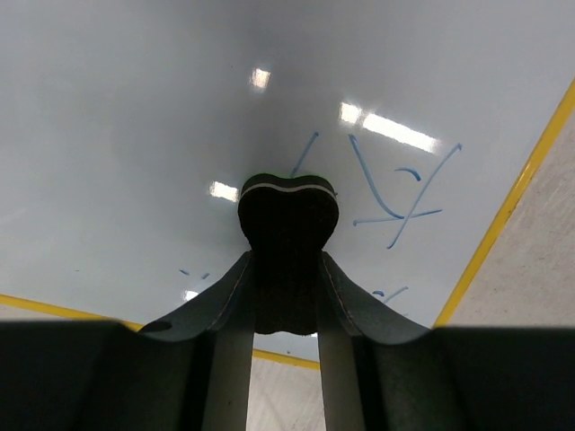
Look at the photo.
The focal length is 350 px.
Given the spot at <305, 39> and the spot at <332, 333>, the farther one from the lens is the spot at <305, 39>.
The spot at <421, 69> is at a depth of 5 inches.
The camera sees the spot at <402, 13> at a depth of 5 inches.
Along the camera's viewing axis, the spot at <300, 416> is 8 inches out.
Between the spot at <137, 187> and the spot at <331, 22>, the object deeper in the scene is the spot at <137, 187>.
